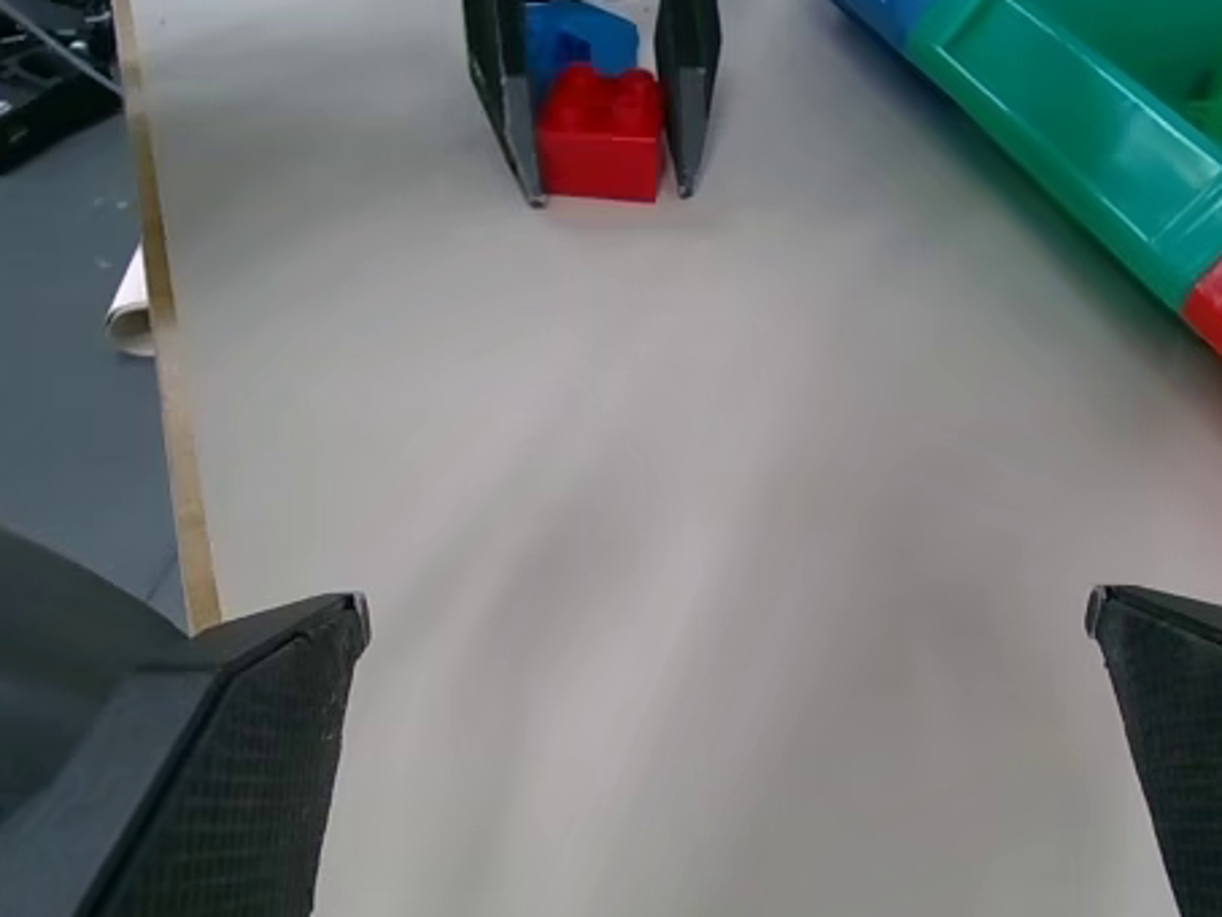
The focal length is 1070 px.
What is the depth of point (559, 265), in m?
0.27
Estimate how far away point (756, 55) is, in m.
0.34
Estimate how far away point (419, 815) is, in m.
0.17
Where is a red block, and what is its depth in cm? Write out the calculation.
Location: (600, 125)
Opposite edges: (537, 127), (659, 137)
Apparent size = √((659 - 537)² + (137 - 127)²) = 122 px
True size ≈ 3.1 cm
Depth = focal length × true size / apparent size = 1070 × 3.1 / 122 = 27.2 cm
